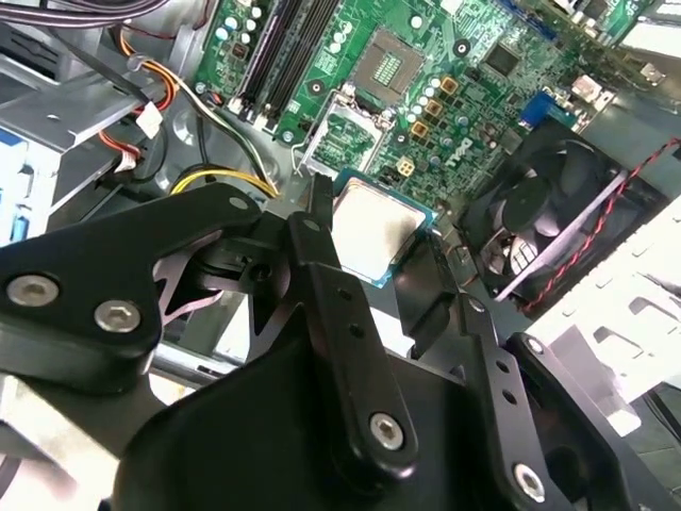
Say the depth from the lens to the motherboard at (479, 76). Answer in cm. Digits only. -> 30
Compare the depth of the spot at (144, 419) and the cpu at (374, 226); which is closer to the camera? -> spot at (144, 419)
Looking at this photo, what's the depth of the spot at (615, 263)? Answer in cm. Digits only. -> 20
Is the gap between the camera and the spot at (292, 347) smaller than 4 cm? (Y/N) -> N
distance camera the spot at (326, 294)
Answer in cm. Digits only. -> 9
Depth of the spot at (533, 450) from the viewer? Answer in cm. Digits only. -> 7
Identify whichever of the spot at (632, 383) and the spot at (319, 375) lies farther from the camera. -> spot at (632, 383)
